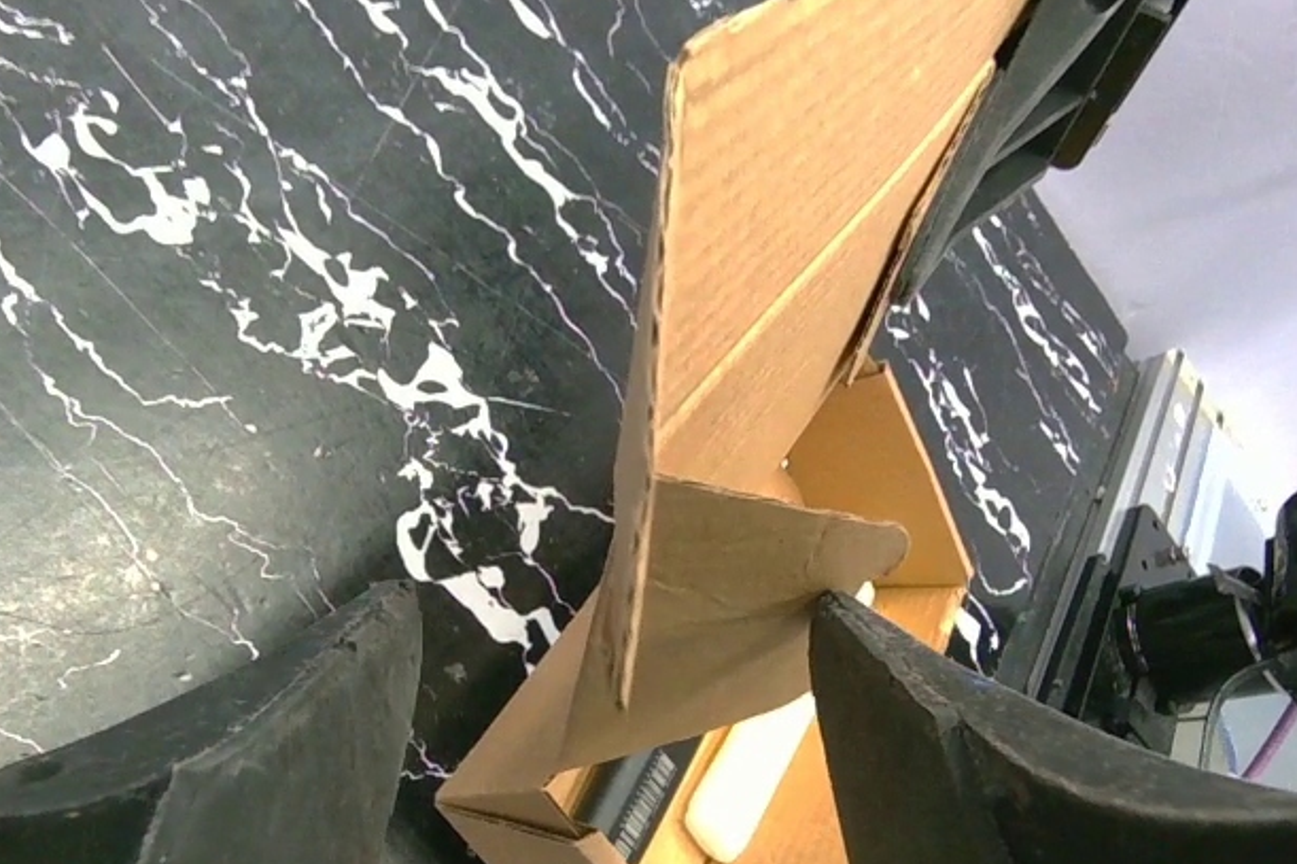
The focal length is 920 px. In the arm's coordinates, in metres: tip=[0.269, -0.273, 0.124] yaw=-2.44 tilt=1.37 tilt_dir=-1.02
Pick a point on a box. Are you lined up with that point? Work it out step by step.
Box: at (826, 83)
Going straight down, the gripper lands at: (612, 604)
Error right in the picture ≈ -0.018 m, after correcting for the viewing angle (in raw pixels, the point is right of the landing spot)
Error up in the picture ≈ 0.042 m
Picture right, in the arm's axes = (cos(yaw), sin(yaw)) = (cos(-2.44), sin(-2.44)) = (-0.764, -0.645)
Picture up, in the arm's axes = (-sin(yaw), cos(yaw)) = (0.645, -0.764)
Move = error right × picture right + error up × picture up = -0.018 × (-0.764, -0.645) + 0.042 × (0.645, -0.764) = (0.041, -0.020) m
Target = tip + move = (0.269, -0.273) + (0.041, -0.020) = (0.310, -0.293) m
Length of the move = √(0.041² + (-0.020)²) = 0.046 m
Lined up (within 0.02 m)? 0.046 ≥ 0.02, so no
